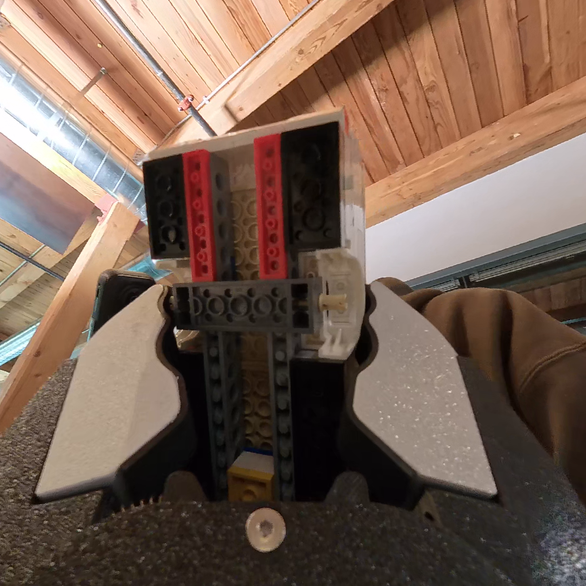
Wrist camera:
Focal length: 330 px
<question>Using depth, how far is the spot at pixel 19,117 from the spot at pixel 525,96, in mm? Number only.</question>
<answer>2996</answer>
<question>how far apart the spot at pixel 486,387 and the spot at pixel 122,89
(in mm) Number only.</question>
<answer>2916</answer>
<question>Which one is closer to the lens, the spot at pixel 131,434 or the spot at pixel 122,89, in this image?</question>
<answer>spot at pixel 131,434</answer>
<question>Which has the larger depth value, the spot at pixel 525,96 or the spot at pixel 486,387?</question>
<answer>spot at pixel 525,96</answer>
